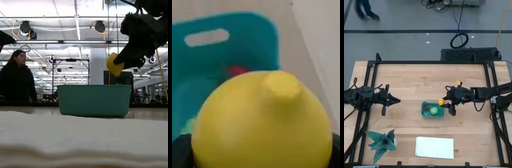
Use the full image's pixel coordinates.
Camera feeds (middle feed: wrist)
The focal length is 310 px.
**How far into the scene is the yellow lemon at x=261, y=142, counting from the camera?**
8.2 cm, roughly.

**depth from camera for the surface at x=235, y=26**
The camera is 22.6 cm from the surface at x=235, y=26.

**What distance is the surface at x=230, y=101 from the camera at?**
Depth: 8.7 cm.

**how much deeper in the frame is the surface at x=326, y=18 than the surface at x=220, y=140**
Around 20.7 cm, I think.

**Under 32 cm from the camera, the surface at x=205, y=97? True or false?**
true

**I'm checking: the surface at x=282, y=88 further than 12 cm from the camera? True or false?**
false

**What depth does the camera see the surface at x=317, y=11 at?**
I'd say 29.8 cm.

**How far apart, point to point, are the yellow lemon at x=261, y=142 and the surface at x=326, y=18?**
Just about 23.1 cm.

